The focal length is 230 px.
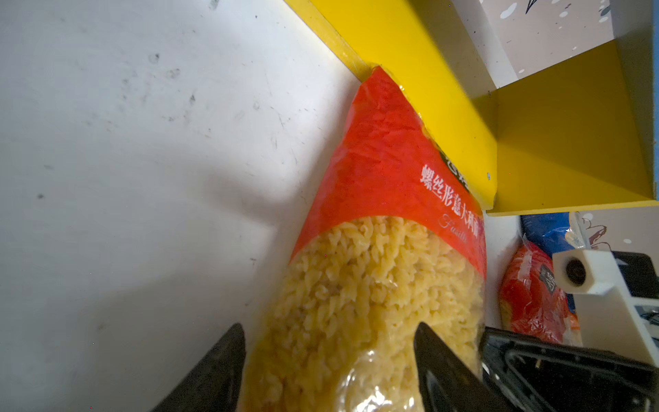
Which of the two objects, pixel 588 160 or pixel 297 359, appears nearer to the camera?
pixel 297 359

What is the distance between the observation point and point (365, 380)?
9.5cm

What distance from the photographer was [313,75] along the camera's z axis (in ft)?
0.482

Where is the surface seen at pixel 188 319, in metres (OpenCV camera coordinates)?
(-0.056, 0.045, 0.093)

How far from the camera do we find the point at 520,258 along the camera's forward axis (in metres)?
0.330

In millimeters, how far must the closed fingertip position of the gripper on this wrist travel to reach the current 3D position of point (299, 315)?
15

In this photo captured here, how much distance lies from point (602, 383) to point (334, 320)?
171 millimetres

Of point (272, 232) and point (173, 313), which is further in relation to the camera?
point (272, 232)

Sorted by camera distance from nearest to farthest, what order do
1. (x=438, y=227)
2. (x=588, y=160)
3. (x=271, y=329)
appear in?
1. (x=271, y=329)
2. (x=438, y=227)
3. (x=588, y=160)

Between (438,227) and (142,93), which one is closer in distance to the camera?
(142,93)

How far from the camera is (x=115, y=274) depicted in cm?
8.1

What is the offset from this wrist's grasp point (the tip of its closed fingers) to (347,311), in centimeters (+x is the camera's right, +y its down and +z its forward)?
(0.9, -0.5, 0.9)

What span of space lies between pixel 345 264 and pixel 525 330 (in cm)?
29.8

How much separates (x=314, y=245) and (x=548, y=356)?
159mm

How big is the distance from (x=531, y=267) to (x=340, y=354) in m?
0.343

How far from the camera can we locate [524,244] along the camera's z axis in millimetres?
368

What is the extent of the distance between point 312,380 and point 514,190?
327 mm

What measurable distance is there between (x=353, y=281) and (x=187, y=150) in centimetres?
9.1

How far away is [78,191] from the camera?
7.8 centimetres

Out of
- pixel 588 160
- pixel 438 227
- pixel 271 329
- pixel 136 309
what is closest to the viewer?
pixel 136 309

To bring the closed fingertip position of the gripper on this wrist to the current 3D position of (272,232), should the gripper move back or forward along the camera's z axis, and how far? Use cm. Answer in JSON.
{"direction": "forward", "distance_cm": 2.5}

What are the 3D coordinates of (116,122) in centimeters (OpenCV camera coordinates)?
(-7.8, -2.7, 8.5)

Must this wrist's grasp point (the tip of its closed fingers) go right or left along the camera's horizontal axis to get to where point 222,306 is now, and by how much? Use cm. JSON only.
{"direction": "left", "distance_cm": 4.5}

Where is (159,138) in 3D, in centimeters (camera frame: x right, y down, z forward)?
(-6.8, -2.3, 9.3)

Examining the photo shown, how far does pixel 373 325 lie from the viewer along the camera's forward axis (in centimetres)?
10.2

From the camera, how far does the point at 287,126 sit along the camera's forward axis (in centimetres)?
13.0

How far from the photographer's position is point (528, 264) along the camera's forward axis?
0.311 metres
